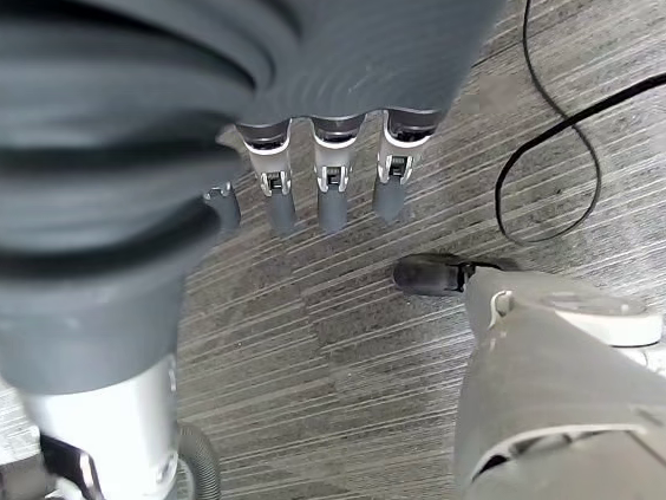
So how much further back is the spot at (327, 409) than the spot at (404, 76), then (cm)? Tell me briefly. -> Just about 55.9 centimeters.
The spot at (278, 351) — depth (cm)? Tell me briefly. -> About 65.6 centimeters.
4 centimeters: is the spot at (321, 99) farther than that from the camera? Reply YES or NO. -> YES
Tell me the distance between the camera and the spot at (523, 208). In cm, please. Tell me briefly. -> Roughly 56.2 centimeters.
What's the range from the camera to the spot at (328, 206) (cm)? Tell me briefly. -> Roughly 19.7 centimeters from the viewpoint.
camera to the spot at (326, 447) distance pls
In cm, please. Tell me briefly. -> It's roughly 64.9 centimeters from the lens.
